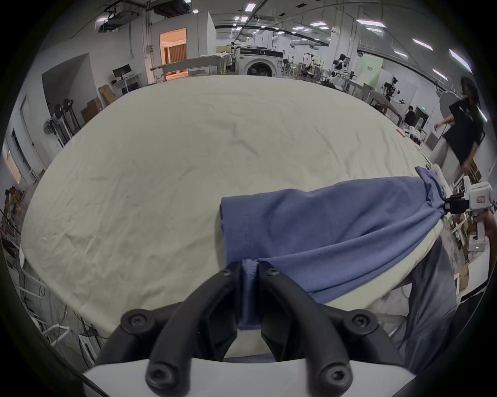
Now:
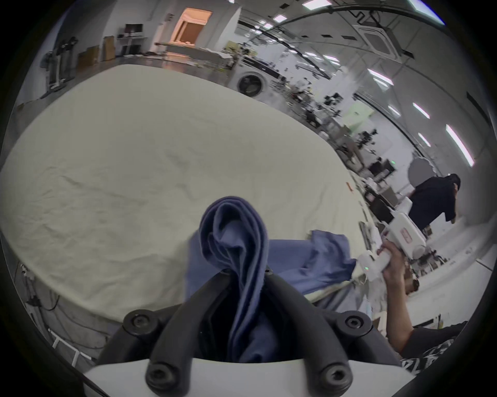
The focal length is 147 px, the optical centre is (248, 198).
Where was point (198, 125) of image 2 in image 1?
[230, 99]
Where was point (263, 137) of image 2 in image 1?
[300, 97]
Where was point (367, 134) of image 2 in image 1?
[389, 85]
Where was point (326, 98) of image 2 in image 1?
[335, 62]
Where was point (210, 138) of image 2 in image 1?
[248, 104]
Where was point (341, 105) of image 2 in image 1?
[351, 65]
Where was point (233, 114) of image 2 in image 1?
[259, 87]
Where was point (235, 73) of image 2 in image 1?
[240, 68]
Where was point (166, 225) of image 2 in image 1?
[227, 185]
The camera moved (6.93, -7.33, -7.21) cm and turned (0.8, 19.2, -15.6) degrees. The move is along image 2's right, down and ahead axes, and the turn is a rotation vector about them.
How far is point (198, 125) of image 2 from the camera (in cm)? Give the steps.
Match in image 1: (230, 99)
Lens distortion: too large to triangulate
Depth ≈ 41.7 cm
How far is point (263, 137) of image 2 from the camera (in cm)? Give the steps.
Match in image 1: (300, 97)
Lens distortion: too large to triangulate
Depth ≈ 57.2 cm
